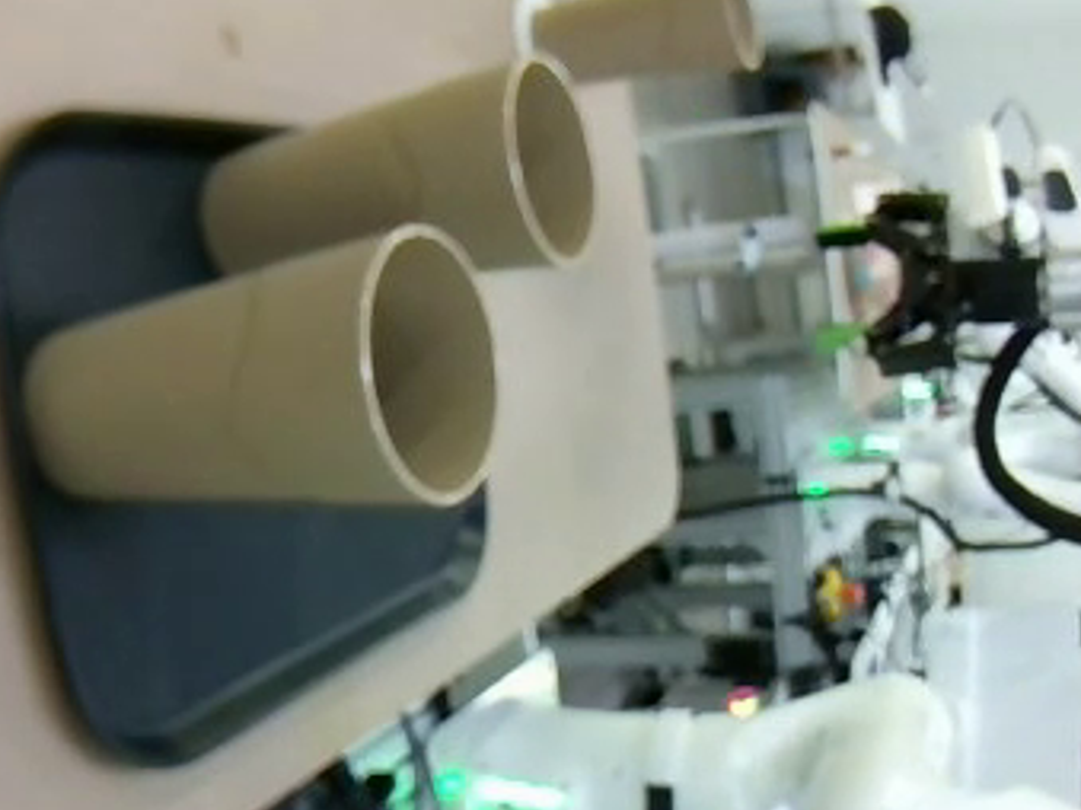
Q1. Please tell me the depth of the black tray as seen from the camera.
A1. Roughly 48.5 cm.

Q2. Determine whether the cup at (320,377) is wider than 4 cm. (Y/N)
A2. Y

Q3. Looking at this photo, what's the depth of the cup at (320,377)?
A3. Close to 32.4 cm.

